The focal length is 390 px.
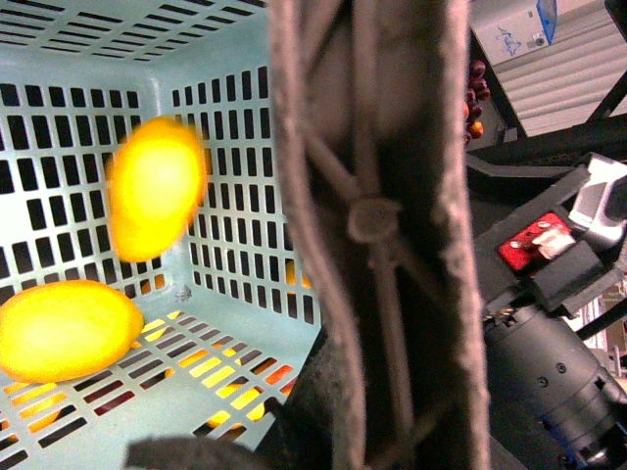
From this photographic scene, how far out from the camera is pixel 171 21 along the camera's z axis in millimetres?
221

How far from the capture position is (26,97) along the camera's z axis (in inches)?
9.56

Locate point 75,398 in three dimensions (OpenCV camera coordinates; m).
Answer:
(-0.150, 0.100, 0.245)

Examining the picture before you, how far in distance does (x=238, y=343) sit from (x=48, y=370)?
122 mm

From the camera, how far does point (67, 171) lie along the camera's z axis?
0.267 meters

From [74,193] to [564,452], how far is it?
0.314 m

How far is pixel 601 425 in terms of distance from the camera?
14.7 cm

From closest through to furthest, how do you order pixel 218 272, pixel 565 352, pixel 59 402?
pixel 565 352
pixel 59 402
pixel 218 272

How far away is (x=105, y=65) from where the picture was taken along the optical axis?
10.59 inches

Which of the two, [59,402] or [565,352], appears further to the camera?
[59,402]

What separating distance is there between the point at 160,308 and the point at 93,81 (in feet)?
0.609

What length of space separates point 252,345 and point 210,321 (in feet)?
0.167

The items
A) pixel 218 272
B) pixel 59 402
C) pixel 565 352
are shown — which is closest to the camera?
pixel 565 352

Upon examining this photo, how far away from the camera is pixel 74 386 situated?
0.258 metres

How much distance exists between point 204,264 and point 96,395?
12.9 cm

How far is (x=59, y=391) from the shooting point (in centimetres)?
25.3

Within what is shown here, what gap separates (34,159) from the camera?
0.249 metres

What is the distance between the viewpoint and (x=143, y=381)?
260mm

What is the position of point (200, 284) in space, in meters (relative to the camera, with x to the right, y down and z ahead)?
(-0.101, 0.040, 0.351)

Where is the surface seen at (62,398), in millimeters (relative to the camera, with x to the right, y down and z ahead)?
(-161, 102, 249)

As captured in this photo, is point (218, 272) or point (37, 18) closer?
point (37, 18)

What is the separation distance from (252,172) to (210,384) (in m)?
0.146
